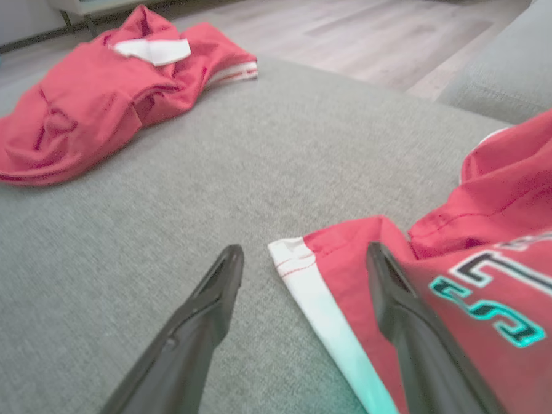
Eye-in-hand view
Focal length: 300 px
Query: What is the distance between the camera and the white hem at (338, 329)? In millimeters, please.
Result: Somewhere near 119 millimeters.
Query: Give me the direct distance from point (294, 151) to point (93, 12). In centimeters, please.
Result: Just about 189.3 centimeters.
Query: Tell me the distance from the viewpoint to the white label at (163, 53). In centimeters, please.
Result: Approximately 28.6 centimeters.
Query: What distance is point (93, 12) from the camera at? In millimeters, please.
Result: It's roughly 1598 millimeters from the lens.
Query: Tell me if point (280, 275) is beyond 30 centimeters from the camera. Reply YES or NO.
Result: NO.
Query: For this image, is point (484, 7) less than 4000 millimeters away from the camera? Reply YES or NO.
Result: YES.
